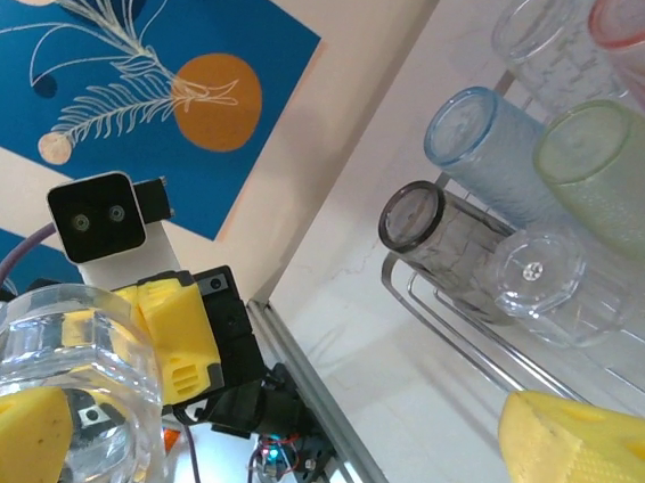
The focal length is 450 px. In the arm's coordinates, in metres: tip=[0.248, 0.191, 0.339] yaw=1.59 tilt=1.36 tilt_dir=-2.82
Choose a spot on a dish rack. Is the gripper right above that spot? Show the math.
Dish rack: pixel (601, 375)
Where the gripper would land: right of the picture
Offset right in the picture ≈ -0.037 m
Offset up in the picture ≈ 0.121 m
Picture right, in the arm's axes = (cos(yaw), sin(yaw)) = (cos(1.59), sin(1.59)) = (-0.019, 1.000)
Picture up, in the arm's axes = (-sin(yaw), cos(yaw)) = (-1.000, -0.019)
Move = offset right × picture right + offset up × picture up = -0.037 × (-0.019, 1.000) + 0.121 × (-1.000, -0.019) = (-0.120, -0.039) m
New position = tip + move = (0.248, 0.191) + (-0.120, -0.039) = (0.128, 0.152) m
Length of the move = √((-0.120)² + (-0.039)²) = 0.126 m
Lined up (within 0.02 m)? 0.126 ≥ 0.02, so no
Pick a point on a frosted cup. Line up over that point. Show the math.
Frosted cup: pixel (590, 152)
Where the gripper would land: right of the picture
Offset right in the picture ≈ 0.056 m, ignoring height (the point only appears left of the landing spot because of the viewpoint)
Offset up in the picture ≈ 0.188 m
Picture right, in the arm's axes = (cos(yaw), sin(yaw)) = (cos(1.59), sin(1.59)) = (-0.019, 1.000)
Picture up, in the arm's axes = (-sin(yaw), cos(yaw)) = (-1.000, -0.019)
Move = offset right × picture right + offset up × picture up = 0.056 × (-0.019, 1.000) + 0.188 × (-1.000, -0.019) = (-0.189, 0.052) m
New position = tip + move = (0.248, 0.191) + (-0.189, 0.052) = (0.059, 0.243) m
Length of the move = √((-0.189)² + 0.052²) = 0.196 m
Lined up before moving (within 0.02 m)? 0.196 ≥ 0.02, so no
